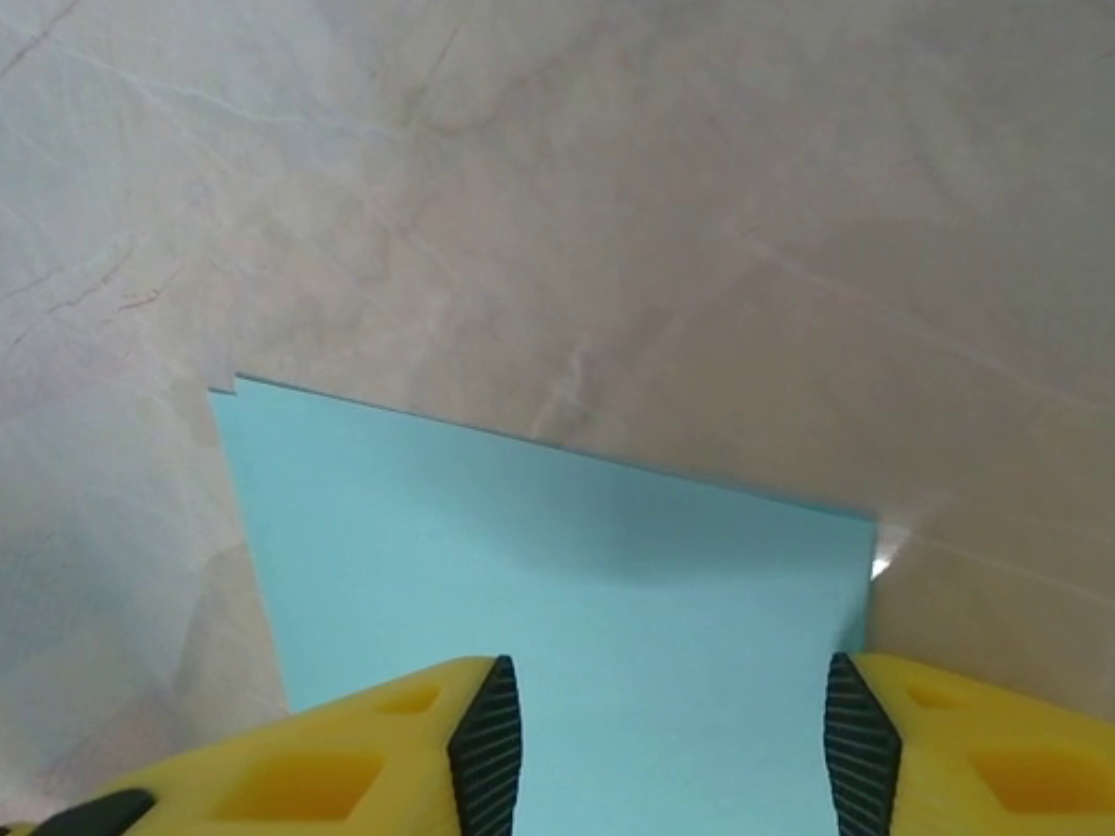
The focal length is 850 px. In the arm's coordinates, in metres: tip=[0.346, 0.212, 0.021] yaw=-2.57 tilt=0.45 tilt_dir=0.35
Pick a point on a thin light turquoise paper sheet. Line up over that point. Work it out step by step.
Thin light turquoise paper sheet: at (670, 614)
Where the gripper would land: (706, 642)
Gap right in the picture ≈ -0.006 m
Gap up in the picture ≈ 0.002 m
Picture right, in the arm's axes = (cos(yaw), sin(yaw)) = (cos(-2.57), sin(-2.57)) = (-0.841, -0.541)
Picture up, in the arm's axes = (-sin(yaw), cos(yaw)) = (0.541, -0.841)
Move = gap right * picture right + gap up * picture up = -0.006 * (-0.841, -0.541) + 0.002 * (0.541, -0.841) = (0.006, 0.002) m
Target = tip + move = (0.346, 0.212) + (0.006, 0.002) = (0.352, 0.214) m
Length of the move = sqrt(0.006^2 + 0.002^2) = 0.006 m
Lined up already (within 0.02 m)? 0.006 < 0.02, so yes
